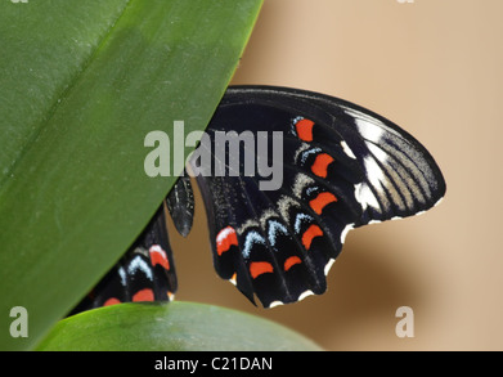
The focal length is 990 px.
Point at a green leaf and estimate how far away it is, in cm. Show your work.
Pixel: (171, 331)
Edges: (53, 328), (320, 349)
Size in pixels = sqrt((320 - 53)^2 + (349 - 328)^2) = 268 px
True size: about 5.4 cm
Distance from the camera = focal length * true size / size in pixels = 990 * 5.4 / 268 = 19.9 cm
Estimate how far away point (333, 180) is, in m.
0.228
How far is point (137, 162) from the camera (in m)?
0.193
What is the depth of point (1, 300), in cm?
18.3
